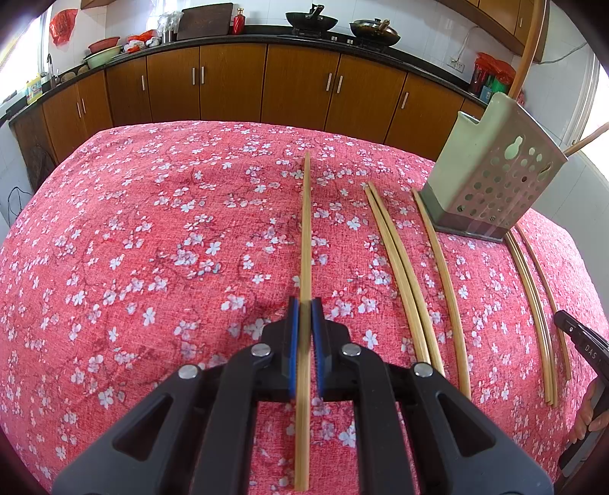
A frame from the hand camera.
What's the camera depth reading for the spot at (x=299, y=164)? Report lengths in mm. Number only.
218
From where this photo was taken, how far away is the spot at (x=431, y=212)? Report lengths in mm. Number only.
198
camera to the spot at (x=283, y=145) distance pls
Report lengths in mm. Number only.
239
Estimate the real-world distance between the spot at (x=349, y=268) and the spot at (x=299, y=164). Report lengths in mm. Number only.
122
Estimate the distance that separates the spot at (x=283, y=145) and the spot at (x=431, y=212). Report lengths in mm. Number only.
170
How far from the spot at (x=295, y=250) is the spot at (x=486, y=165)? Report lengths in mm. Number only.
165
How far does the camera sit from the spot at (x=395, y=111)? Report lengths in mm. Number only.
1093
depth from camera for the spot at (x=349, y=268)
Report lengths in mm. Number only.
150
